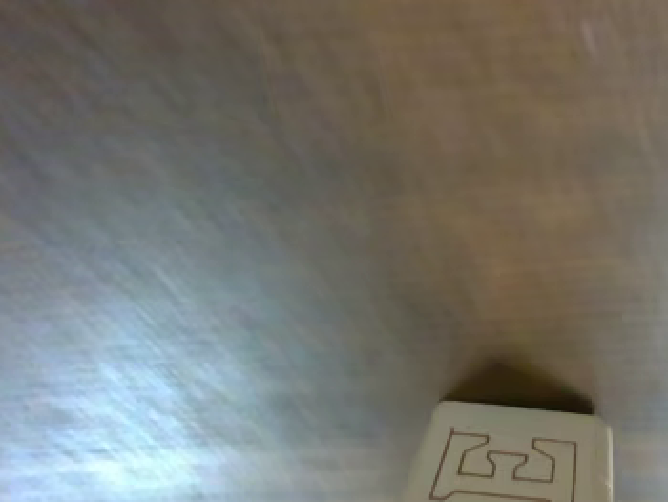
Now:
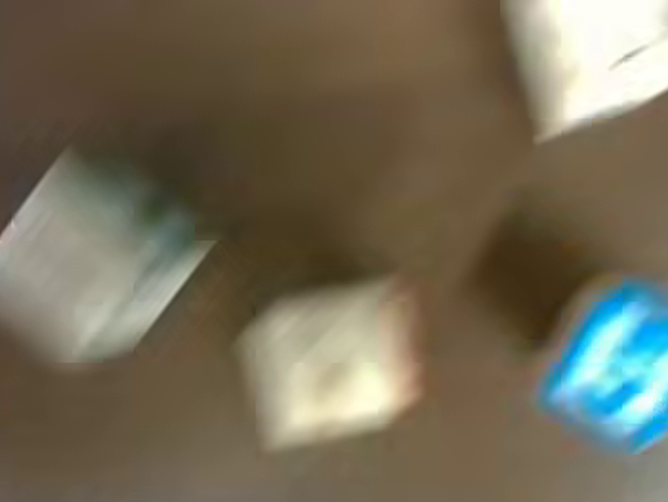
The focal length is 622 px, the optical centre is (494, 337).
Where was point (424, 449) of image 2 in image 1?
out of view
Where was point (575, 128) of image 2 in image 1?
out of view
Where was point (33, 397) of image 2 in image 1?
out of view
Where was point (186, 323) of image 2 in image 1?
out of view
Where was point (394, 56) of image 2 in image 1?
out of view
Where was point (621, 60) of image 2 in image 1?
out of view
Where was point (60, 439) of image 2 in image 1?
out of view
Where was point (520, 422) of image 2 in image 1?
out of view
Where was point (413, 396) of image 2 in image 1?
out of view
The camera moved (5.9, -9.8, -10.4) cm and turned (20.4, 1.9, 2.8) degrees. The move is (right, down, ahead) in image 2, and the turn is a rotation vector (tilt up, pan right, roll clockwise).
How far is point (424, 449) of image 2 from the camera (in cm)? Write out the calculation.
In image 1: out of view, so can't triangulate
Depth by eye ~ 18.3 cm
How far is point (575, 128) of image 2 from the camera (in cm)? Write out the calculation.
In image 1: out of view, so can't triangulate
Depth by eye ~ 16.8 cm
